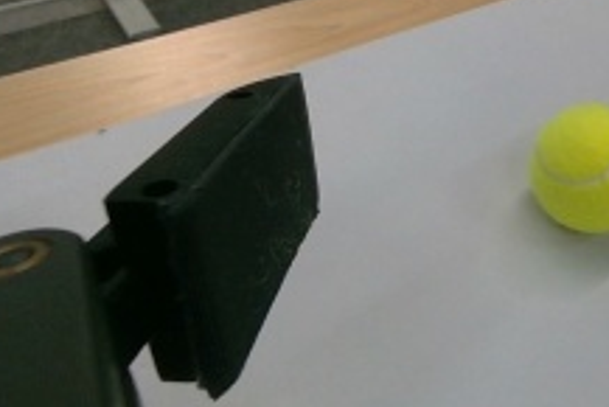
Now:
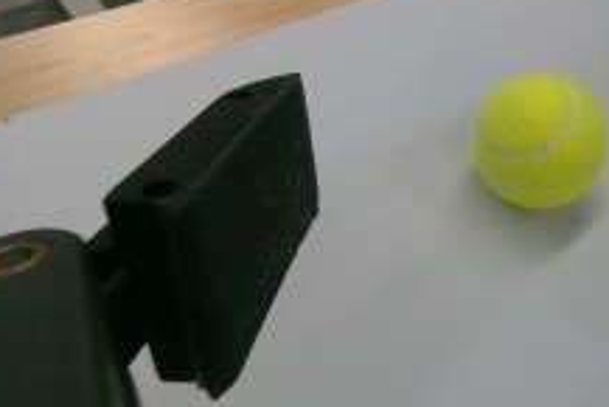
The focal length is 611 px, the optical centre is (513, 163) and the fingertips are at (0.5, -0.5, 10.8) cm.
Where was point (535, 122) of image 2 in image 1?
[594, 150]
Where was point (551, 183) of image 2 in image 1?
[605, 209]
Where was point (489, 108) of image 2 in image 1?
[549, 135]
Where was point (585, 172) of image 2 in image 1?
out of view
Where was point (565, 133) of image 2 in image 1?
out of view
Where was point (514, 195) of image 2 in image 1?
[568, 219]
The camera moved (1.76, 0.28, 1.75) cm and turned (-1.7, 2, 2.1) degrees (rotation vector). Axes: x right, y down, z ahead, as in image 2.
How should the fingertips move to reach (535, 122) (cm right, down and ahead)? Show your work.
In image 1: (594, 150)
Lens distortion: small
Corrected for the turn = (594, 150) rotated by (1.7, -2, -2.1) degrees = (572, 129)
Disparity in x = 572 - 535 = 37 px
Pixels from centre = 572 - 513 = 59 px
Depth = (focal length × move right - pixels from centre × move ahead) / disparity = (611 × 1.76 - 59 × 1.75) / 37 = (1075.36 - 103.25) / 37 = 972.11 / 37 = 26.3 cm
Right of the camera = (x - centre x) × depth / focal length = (535 - 513) × 26.3 / 611 = 0.9 cm
Down from the camera = (y - centre y) × depth / focal length = (122 - 163) × 26.3 / 611 = -1.8 cm
Offset = (right, down, depth) - fingertips = (0.9, -1.8, 26.3) - (0.5, -0.5, 10.8) = (0.4, -1.3, 15.5) cm
Would the fingertips close on that exact spot? no
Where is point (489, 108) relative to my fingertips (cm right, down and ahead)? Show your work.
In image 1: (549, 135)
Lens distortion: small
Corrected for the turn = (549, 135) rotated by (1.7, -2, -2.1) degrees = (526, 116)
Disparity in x = 526 - 489 = 37 px
Pixels from centre = 526 - 513 = 13 px
Depth = (focal length × move right - pixels from centre × move ahead) / disparity = (611 × 1.76 - 13 × 1.75) / 37 = (1075.36 - 22.75) / 37 = 1052.61 / 37 = 28.4 cm
Right of the camera = (x - centre x) × depth / focal length = (489 - 513) × 28.4 / 611 = -1.1 cm
Down from the camera = (y - centre y) × depth / focal length = (108 - 163) × 28.4 / 611 = -2.6 cm
Offset = (right, down, depth) - fingertips = (-1.1, -2.6, 28.4) - (0.5, -0.5, 10.8) = (-1.6, -2.1, 17.6) cm
Would the fingertips close on that exact spot? no
